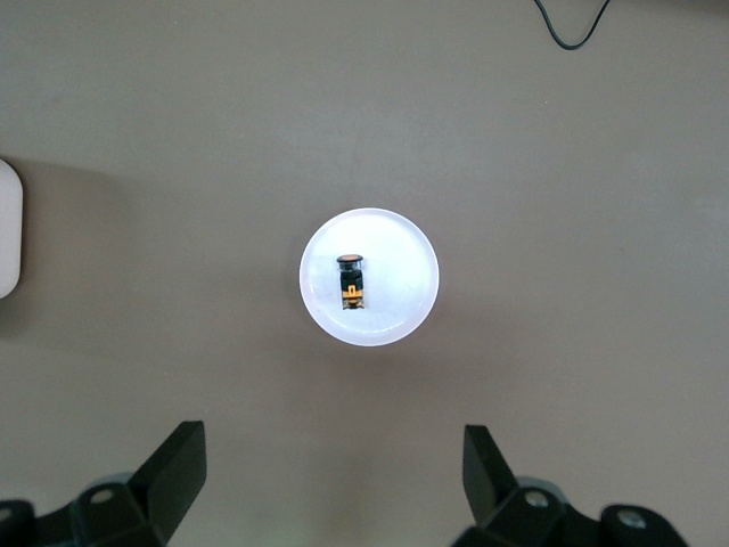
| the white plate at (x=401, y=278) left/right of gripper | right |
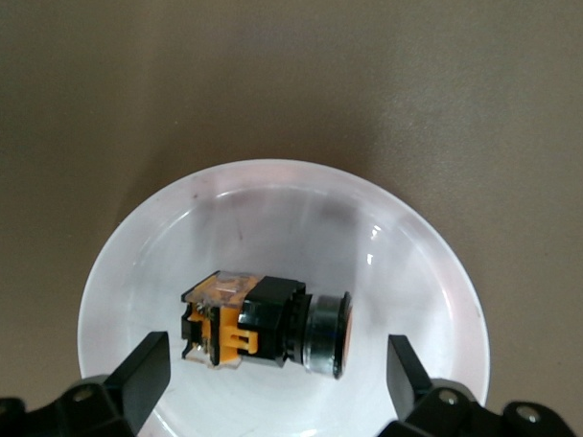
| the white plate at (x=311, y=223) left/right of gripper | right |
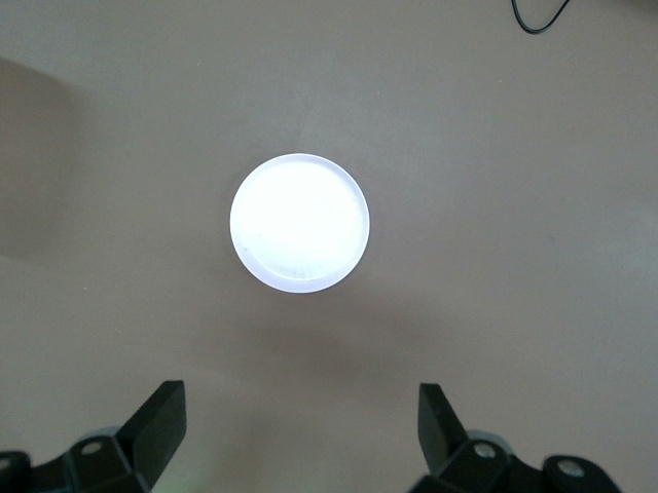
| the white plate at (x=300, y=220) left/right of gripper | left |
